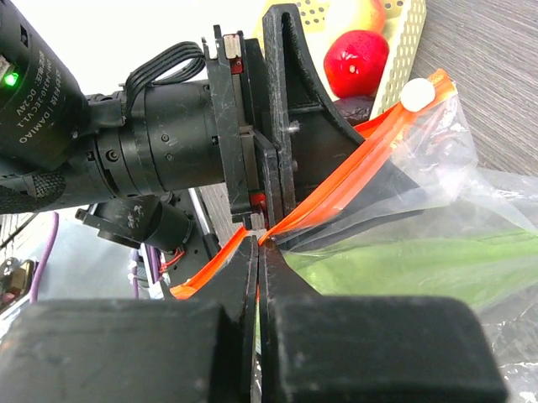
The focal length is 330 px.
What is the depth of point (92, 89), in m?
0.625
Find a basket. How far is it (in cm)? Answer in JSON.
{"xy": [406, 14], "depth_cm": 34.5}
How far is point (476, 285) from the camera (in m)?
0.248
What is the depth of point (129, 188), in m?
0.166
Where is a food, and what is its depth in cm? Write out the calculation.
Position in the image: (346, 16)
Edge pixels: (325, 21), (385, 21)
Apparent size = 385 - 325 = 60 px
True size ≈ 7.2 cm
Distance from the camera = focal length · true size / apparent size = 330 · 7.2 / 60 = 39.6 cm
